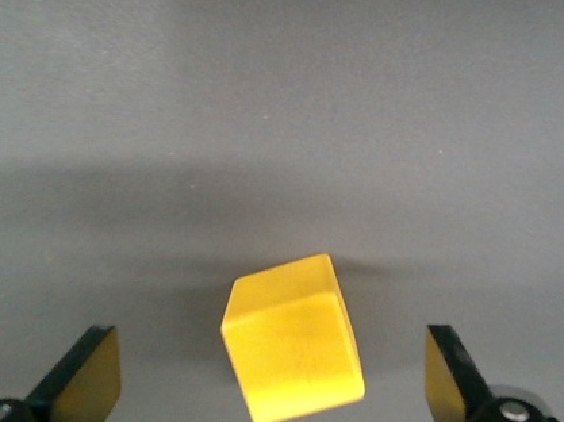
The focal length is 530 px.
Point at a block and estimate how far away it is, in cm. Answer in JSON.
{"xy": [292, 340], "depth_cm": 20.8}
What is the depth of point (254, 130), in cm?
25.0
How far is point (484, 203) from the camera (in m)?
0.256
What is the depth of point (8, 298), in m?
0.259
